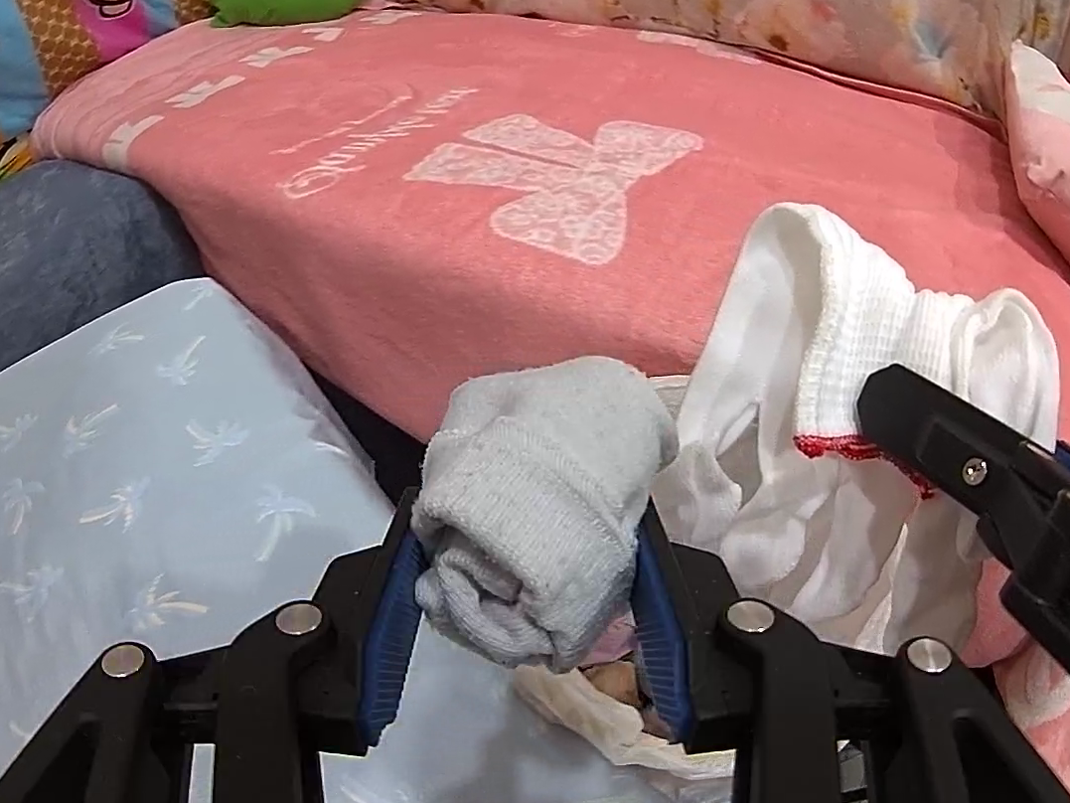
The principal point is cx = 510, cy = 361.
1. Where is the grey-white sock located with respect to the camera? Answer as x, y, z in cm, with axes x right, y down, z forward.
0.2, 1.9, 9.5
